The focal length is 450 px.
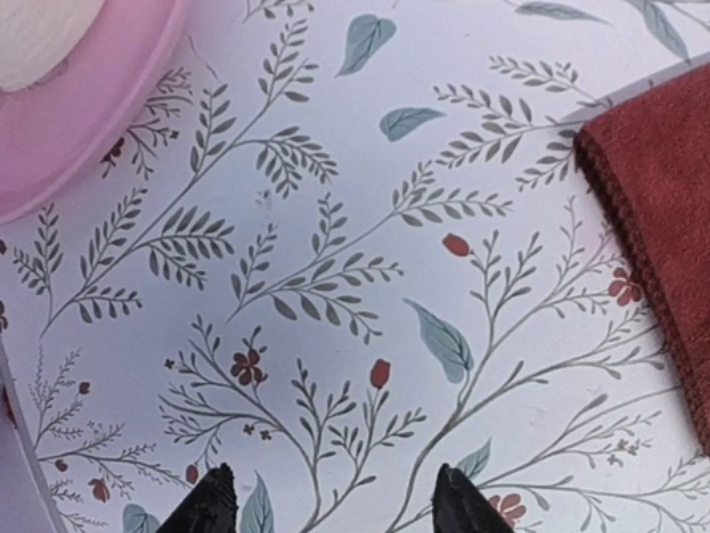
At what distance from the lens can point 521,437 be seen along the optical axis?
0.141 m

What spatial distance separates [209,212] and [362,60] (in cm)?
8.3

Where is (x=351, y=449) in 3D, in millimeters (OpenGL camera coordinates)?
(-1, -64, -149)

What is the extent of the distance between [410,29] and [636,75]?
93 mm

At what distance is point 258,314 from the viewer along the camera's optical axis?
0.521 feet

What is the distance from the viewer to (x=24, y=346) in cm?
17.5

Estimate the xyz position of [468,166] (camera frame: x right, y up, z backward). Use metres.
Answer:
(0.040, 0.035, -0.152)

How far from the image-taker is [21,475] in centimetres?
17.9

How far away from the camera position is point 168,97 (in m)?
0.174

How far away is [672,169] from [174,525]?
0.183 m

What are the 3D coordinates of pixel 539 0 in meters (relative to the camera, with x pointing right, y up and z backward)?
(0.077, 0.108, -0.154)

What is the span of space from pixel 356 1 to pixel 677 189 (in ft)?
0.475

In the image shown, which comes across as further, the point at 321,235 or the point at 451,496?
the point at 321,235

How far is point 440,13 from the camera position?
0.159m

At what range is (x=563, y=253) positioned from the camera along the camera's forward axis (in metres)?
0.145

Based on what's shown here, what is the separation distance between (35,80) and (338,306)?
0.618 ft

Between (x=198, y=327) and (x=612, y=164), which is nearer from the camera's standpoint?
(x=612, y=164)

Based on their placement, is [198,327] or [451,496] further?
[198,327]

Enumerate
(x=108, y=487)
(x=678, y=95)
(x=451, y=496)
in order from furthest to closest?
(x=108, y=487)
(x=678, y=95)
(x=451, y=496)

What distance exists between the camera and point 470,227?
15.1 centimetres

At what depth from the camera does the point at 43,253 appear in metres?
0.177

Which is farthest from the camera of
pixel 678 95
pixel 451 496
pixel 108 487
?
pixel 108 487

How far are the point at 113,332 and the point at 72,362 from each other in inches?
1.13
